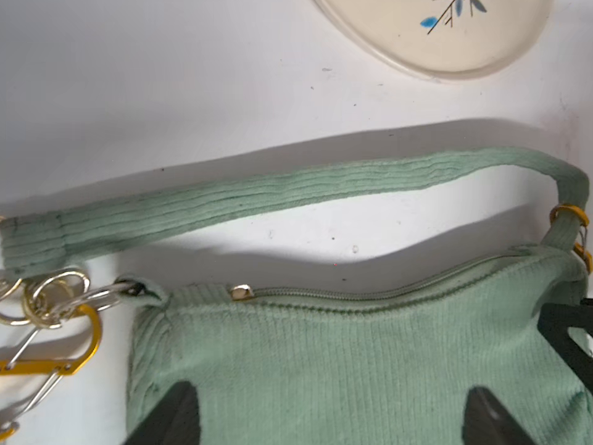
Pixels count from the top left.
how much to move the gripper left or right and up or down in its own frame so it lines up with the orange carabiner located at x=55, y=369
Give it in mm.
left by 108 mm and down by 50 mm
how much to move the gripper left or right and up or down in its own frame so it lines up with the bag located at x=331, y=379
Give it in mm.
left by 1 mm and down by 83 mm
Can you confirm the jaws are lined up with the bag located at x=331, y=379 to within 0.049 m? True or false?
false
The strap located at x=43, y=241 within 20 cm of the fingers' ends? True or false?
true
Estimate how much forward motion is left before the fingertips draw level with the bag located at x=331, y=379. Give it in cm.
approx. 6.9 cm
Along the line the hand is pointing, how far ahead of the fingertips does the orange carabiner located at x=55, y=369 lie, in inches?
approx. 1.9 in
